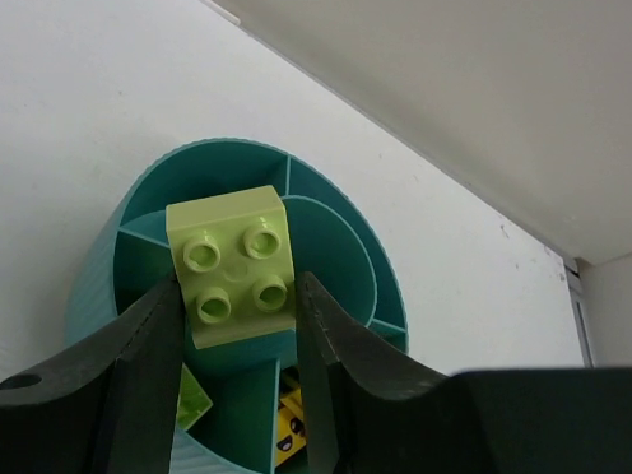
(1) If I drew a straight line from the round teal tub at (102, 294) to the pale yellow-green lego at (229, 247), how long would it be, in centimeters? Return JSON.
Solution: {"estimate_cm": 6.5}
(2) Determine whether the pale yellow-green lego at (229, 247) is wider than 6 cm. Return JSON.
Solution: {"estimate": false}
